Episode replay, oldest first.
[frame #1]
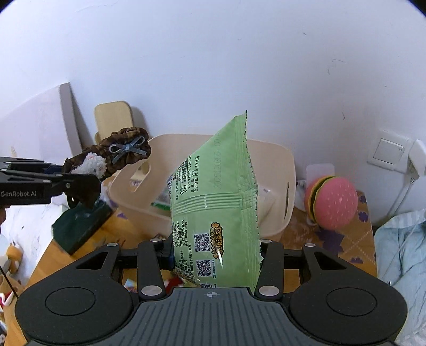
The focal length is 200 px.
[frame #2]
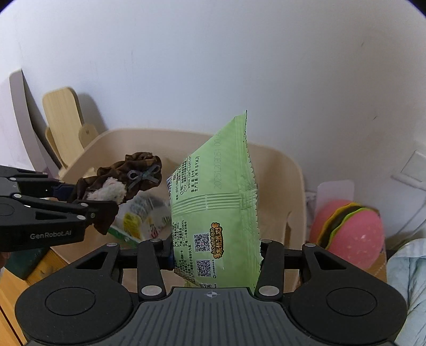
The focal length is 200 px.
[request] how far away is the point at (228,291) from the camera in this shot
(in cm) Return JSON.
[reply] {"estimate_cm": 5.7}
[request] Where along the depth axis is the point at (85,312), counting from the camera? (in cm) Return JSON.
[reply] {"estimate_cm": 4.0}
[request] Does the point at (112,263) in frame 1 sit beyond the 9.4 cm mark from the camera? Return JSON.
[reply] {"estimate": false}
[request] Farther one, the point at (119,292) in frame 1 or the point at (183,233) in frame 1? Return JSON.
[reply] {"estimate": "point at (183,233) in frame 1"}
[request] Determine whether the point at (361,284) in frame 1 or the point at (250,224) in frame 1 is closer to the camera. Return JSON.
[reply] {"estimate": "point at (361,284) in frame 1"}
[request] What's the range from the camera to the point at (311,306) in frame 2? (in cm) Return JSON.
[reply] {"estimate_cm": 4.5}
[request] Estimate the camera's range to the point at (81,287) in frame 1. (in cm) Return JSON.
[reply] {"estimate_cm": 5.0}
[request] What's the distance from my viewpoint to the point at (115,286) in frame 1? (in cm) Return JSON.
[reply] {"estimate_cm": 5.5}
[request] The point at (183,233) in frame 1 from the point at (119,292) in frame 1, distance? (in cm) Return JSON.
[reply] {"estimate_cm": 4.6}
